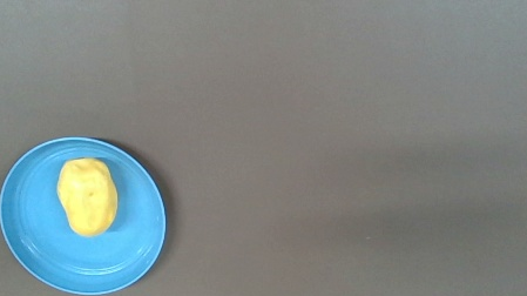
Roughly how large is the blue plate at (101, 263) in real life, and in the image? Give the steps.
Real span ≈ 19.8 cm
Edge pixels: (0, 216), (164, 216)
Apparent span = 164 - 0 = 164 px
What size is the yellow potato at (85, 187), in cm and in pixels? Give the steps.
Real span ≈ 8.7 cm
Edge pixels: (74, 159), (102, 231)
Apparent span = √((102 - 74)² + (231 - 159)²) = 77 px
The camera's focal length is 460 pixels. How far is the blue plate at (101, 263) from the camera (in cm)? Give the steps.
Distance from the camera = focal length × real span / apparent span = 460 × 19.8 / 164 = 55.5 cm
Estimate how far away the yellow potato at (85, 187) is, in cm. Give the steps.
Distance from the camera = focal length × real span / apparent span = 460 × 8.7 / 77 = 52.0 cm
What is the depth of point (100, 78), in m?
0.517
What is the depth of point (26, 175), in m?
0.537
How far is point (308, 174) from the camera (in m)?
0.541
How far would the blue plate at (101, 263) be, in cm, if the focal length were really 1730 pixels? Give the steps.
Distance from the camera = focal length × real span / apparent span = 1730 × 19.8 / 164 = 208.9 cm
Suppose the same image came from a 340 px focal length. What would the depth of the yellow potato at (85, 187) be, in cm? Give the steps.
Distance from the camera = focal length × real span / apparent span = 340 × 8.7 / 77 = 38.4 cm
